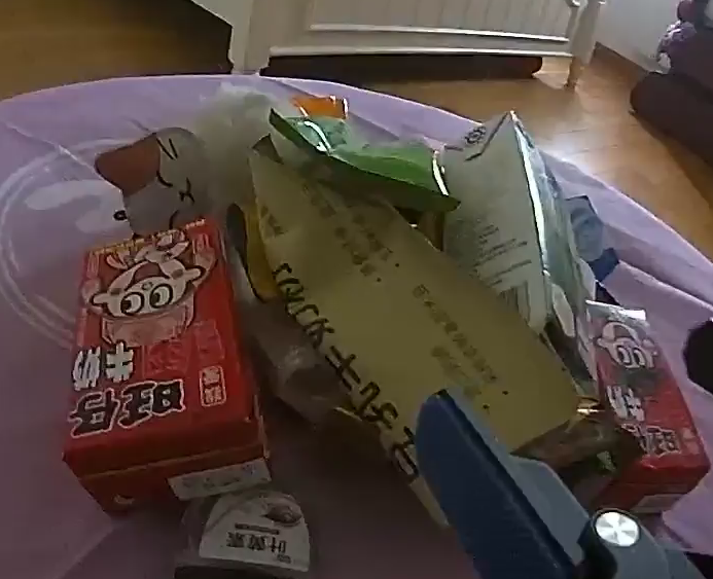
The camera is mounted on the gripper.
Is pixel x=131, y=191 out past 6 in from the camera? Write 1 for yes and 0 for no.
Answer: 1
What's nearer the camera in this picture, pixel x=299, y=130 or pixel x=646, y=107?
Answer: pixel x=299, y=130
Depth reading at pixel x=363, y=314 (inches)? Just the number.
Answer: 7.5
What is the distance between the camera and pixel x=50, y=461 (inches)? Just the number.
Answer: 6.6
Between pixel x=140, y=576 and pixel x=15, y=399, which is at greater depth?
Answer: pixel x=15, y=399
Pixel x=299, y=130 and pixel x=363, y=314: distance (inches)? Just the number.
Answer: 2.4
